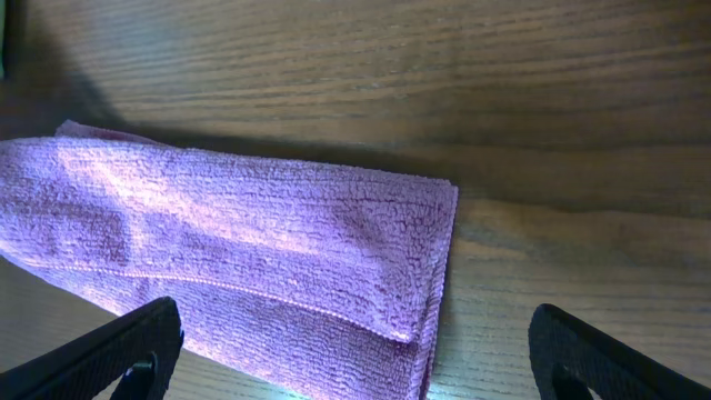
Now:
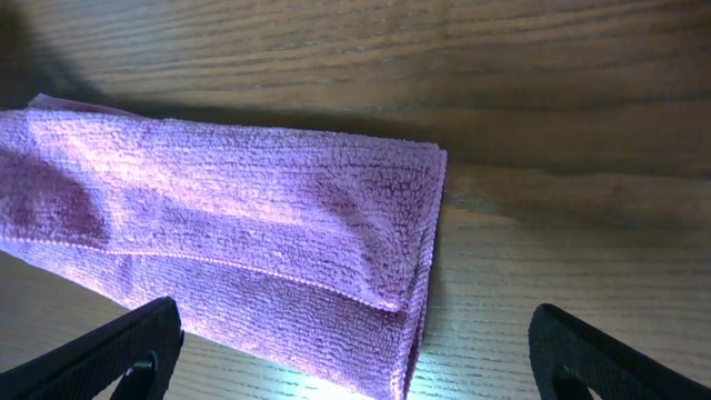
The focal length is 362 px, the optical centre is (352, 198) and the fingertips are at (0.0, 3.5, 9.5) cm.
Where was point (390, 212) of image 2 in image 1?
[404, 246]
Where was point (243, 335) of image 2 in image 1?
[258, 361]
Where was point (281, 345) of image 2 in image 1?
[295, 372]
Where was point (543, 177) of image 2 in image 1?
[551, 213]
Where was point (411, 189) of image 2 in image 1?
[424, 224]
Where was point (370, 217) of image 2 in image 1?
[384, 250]
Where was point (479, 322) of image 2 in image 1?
[488, 354]
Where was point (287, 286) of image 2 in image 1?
[301, 313]
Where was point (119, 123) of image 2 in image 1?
[144, 152]
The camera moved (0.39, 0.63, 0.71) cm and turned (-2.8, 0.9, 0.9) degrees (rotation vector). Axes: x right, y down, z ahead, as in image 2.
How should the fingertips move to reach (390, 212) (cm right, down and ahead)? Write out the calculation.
Match in image 1: (404, 246)
Lens distortion: small
Corrected for the turn = (404, 246) rotated by (2.8, -0.9, -0.9) degrees = (399, 227)
Parallax in y = 227 − 212 = 15 px
Pixels from centre = 227 − 198 = 29 px
Depth = (focal length × move down − pixels from centre × move ahead) / parallax = (362 × 0.63 − 29 × 0.71) / 15 = (228.06 − 20.59) / 15 = 207.47 / 15 = 13.8 cm
Right of the camera = (x − centre x) × depth / focal length = (390 − 352) × 13.8 / 362 = 1.4 cm
Down from the camera = (y − centre y) × depth / focal length = (212 − 198) × 13.8 / 362 = 0.5 cm
Offset = (right, down, depth) − fingertips = (1.4, 0.5, 13.8) − (0.0, 3.5, 9.5) = (1.4, -3.0, 4.3) cm
Would the fingertips close on that exact spot? no
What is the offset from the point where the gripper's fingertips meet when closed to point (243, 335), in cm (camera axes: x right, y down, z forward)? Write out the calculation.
Match in image 1: (258, 361)
Lens distortion: small
Corrected for the turn = (258, 361) rotated by (2.8, -0.9, -0.9) degrees = (256, 342)
Parallax in x = 256 − 243 = 13 px
Pixels from centre = 256 − 352 = -96 px
Depth = (focal length × move right − pixels from centre × move ahead) / parallax = (362 × 0.39 − (-96) × 0.71) / 13 = (141.18 − (-68.16)) / 13 = 209.34 / 13 = 16.1 cm
Right of the camera = (x − centre x) × depth / focal length = (243 − 352) × 16.1 / 362 = -4.8 cm
Down from the camera = (y − centre y) × depth / focal length = (335 − 198) × 16.1 / 362 = 6.1 cm
Offset = (right, down, depth) − fingertips = (-4.8, 6.1, 16.1) − (0.0, 3.5, 9.5) = (-4.8, 2.6, 6.6) cm
Would the fingertips close on that exact spot? no
